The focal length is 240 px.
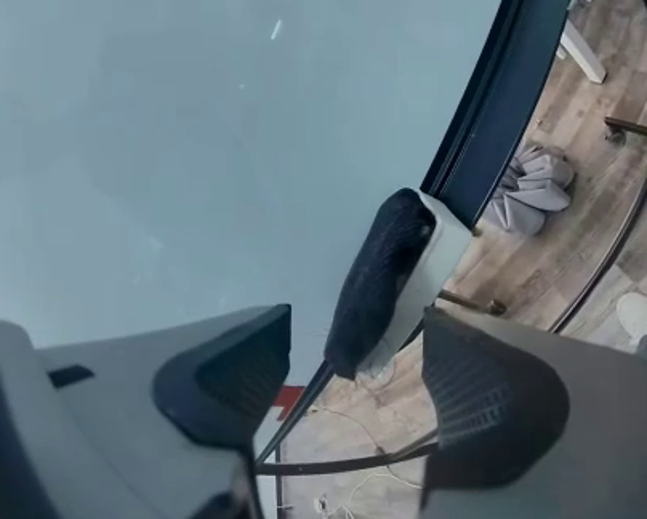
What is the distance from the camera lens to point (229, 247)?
0.161 meters

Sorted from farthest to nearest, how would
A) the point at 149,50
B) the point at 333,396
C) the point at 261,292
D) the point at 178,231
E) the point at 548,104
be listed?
the point at 333,396 > the point at 548,104 > the point at 261,292 > the point at 178,231 > the point at 149,50

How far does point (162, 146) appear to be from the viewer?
0.117m

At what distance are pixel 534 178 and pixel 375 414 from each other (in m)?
1.608

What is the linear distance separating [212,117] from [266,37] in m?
0.051

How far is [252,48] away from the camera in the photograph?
0.090 metres

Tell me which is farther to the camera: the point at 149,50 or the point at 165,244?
the point at 165,244

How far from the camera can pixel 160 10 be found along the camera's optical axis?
7.1 centimetres

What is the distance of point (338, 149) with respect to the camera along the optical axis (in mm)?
126

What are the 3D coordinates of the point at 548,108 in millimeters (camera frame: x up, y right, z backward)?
(577, 940, -615)

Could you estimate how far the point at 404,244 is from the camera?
0.339 feet

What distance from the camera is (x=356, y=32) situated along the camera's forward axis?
0.284 feet

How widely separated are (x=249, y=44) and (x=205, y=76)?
28mm

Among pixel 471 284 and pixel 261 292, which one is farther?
pixel 471 284

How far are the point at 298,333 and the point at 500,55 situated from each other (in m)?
0.252

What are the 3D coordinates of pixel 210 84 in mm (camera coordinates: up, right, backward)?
(86, -62, -99)

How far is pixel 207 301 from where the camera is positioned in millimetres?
189

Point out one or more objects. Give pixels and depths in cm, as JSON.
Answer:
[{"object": "whiteboard", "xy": [196, 32], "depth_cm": 8.2}, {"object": "eraser", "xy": [385, 265], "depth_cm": 10.9}, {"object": "grey cloth", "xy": [535, 189], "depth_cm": 61.6}]
